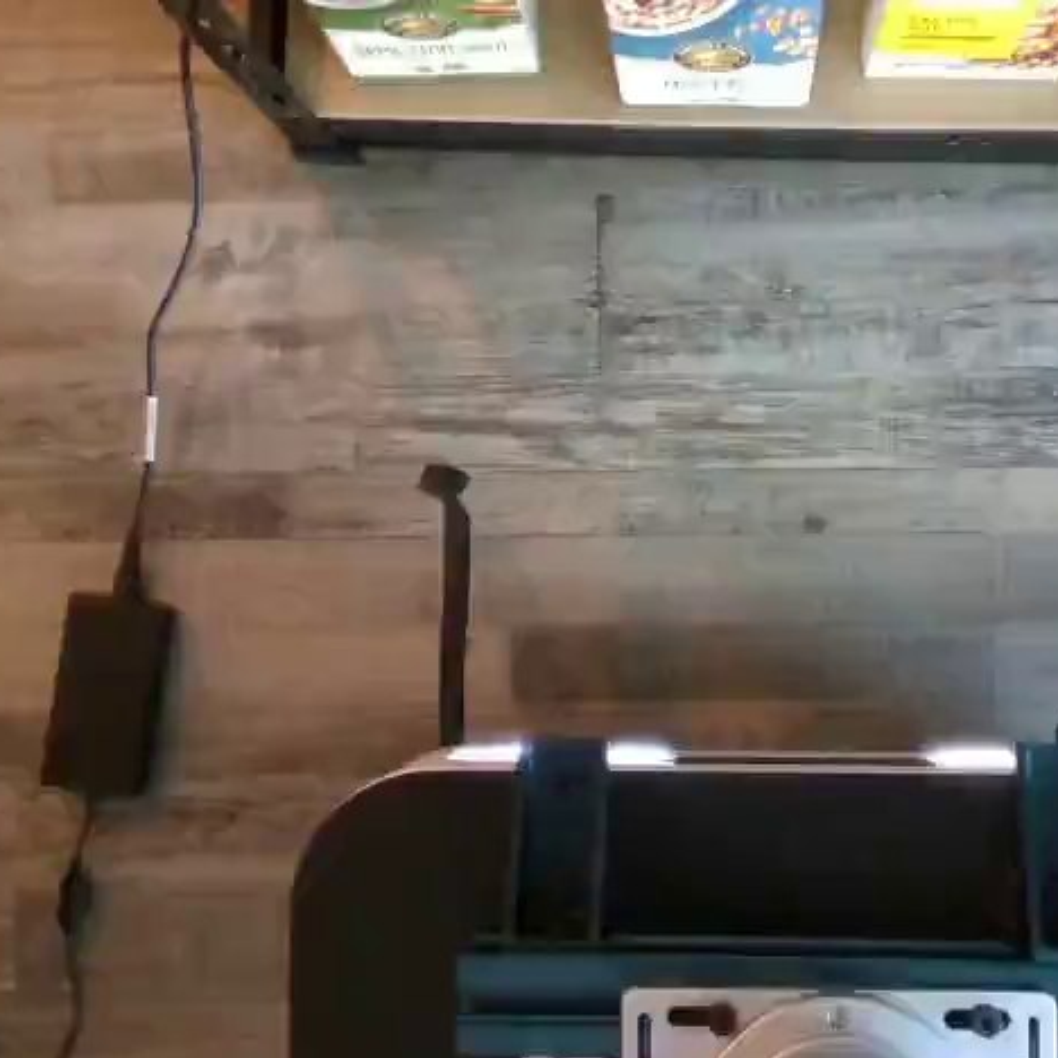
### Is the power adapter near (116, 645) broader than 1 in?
Yep.

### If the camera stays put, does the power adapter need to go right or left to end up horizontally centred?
Right.

